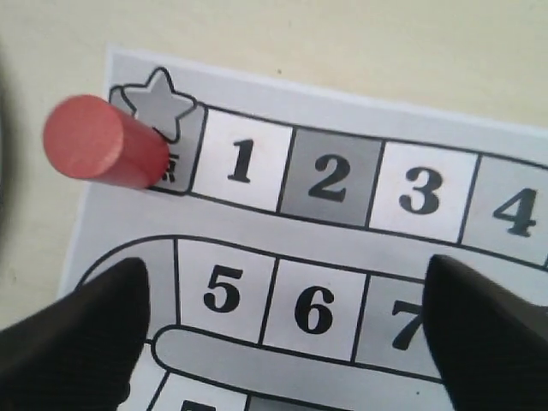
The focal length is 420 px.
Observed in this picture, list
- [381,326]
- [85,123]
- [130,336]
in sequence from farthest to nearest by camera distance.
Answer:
1. [381,326]
2. [85,123]
3. [130,336]

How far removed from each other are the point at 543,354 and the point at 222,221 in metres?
0.166

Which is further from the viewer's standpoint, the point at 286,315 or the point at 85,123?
the point at 286,315

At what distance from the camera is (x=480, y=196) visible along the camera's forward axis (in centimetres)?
21.1

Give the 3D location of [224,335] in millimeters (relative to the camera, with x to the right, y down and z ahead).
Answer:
(-25, 75, 216)

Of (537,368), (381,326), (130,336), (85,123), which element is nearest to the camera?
(537,368)

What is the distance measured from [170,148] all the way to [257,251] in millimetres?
71

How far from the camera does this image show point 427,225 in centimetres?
21.2

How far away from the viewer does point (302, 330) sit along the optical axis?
214 millimetres

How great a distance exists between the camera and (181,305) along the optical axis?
0.219 m

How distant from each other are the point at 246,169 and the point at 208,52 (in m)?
0.066

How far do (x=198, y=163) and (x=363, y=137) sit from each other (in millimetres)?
87

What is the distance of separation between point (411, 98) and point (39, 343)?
196 mm

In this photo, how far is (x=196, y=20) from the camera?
8.94 inches

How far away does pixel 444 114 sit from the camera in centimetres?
21.5

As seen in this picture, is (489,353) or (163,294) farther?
(163,294)

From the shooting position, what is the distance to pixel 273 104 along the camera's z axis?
22.2 cm

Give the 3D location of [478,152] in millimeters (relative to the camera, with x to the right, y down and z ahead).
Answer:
(102, -18, 212)

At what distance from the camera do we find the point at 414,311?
0.690 ft

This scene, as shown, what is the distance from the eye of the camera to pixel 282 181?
21.9cm

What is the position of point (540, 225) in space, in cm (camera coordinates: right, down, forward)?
(13.1, 1.8, 20.8)

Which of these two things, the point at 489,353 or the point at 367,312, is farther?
the point at 367,312

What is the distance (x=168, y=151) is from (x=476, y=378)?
175mm
